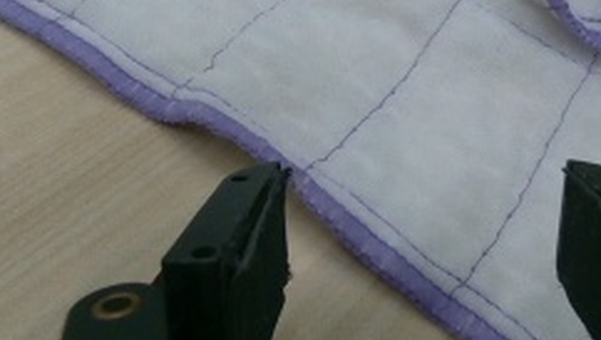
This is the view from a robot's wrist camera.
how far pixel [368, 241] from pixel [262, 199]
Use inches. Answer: 1.9 in.
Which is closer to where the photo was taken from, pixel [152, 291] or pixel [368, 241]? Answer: Pixel [152, 291].
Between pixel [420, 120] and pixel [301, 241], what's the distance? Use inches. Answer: 1.9 in.
